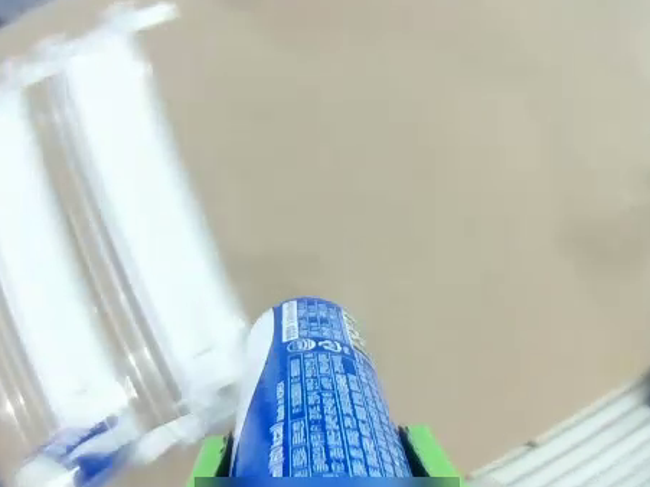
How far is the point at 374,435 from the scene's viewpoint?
0.385ft

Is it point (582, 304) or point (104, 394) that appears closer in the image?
point (104, 394)

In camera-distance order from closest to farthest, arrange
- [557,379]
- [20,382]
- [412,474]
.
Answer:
[412,474] < [20,382] < [557,379]

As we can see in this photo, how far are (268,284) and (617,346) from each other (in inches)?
13.71

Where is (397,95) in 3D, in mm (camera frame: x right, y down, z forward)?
(66, -137, 465)

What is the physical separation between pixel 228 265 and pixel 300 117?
145mm

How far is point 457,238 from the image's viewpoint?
17.91 inches

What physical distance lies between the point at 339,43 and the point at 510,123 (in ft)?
0.582

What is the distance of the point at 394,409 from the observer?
1.426ft

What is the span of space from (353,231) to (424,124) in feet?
0.393

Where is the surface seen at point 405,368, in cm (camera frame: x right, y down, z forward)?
(7.1, 10.7, 43.8)

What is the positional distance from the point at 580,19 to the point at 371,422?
54.8cm

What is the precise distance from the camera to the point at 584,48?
492 millimetres

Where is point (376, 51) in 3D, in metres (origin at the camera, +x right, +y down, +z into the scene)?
(0.049, -0.182, 0.468)

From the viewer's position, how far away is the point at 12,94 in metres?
0.432

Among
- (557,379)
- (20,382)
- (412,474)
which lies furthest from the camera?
(557,379)

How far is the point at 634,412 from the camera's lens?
600 mm

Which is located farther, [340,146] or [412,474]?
[340,146]

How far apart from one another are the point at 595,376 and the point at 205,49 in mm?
485

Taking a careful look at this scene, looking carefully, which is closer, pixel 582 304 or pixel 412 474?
pixel 412 474

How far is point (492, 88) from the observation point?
1.557ft

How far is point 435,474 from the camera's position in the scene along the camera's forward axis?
0.364ft

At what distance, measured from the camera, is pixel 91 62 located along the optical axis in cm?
44.1
